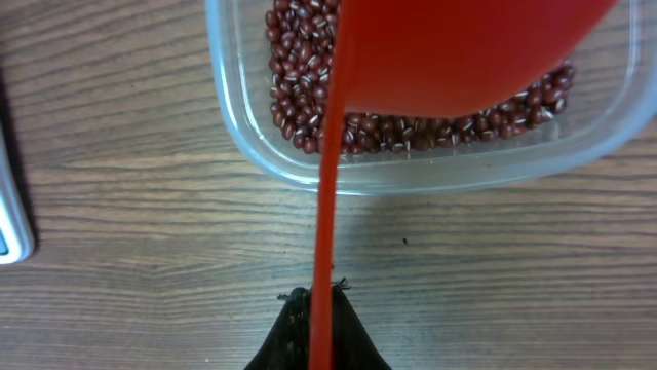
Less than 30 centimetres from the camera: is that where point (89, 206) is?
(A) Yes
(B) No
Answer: (A)
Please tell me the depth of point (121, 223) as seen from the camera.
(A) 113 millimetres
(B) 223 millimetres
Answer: (B)
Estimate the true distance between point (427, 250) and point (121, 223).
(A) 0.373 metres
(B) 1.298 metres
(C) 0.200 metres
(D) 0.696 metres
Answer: (C)
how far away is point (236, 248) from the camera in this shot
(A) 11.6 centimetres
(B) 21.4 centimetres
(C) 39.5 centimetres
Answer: (B)
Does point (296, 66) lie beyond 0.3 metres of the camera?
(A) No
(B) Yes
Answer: (A)
